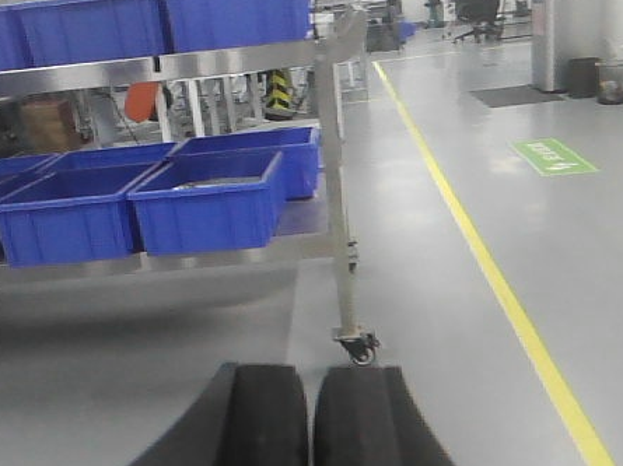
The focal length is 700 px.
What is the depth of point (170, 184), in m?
2.066
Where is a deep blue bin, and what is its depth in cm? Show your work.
Pixel: (97, 28)
Edges: (26, 36), (159, 21)
Apparent size = √((159 - 26)² + (36 - 21)²) = 134 px
Physical size ≈ 33.5 cm
Distance = focal length · physical size / apparent size = 700 · 33.5 / 134 = 175.0 cm
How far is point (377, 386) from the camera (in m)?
0.104
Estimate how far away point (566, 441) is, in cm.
157.4
